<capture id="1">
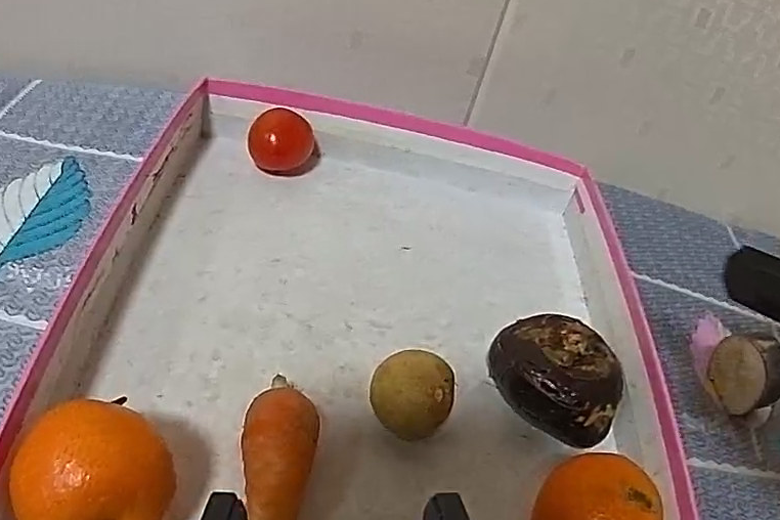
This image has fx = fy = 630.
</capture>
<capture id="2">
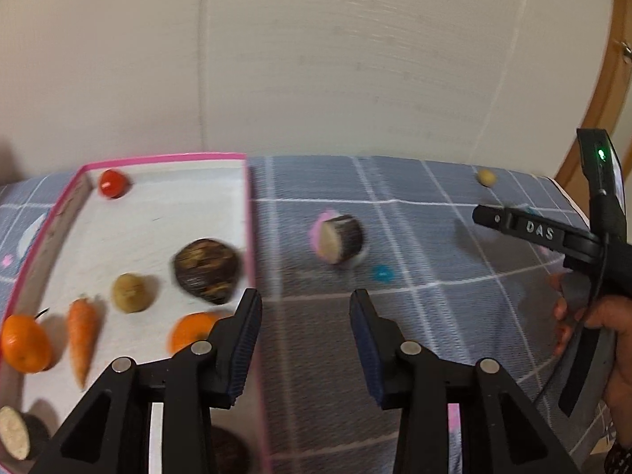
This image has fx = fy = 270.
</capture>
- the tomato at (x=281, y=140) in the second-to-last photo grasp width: 3.1cm
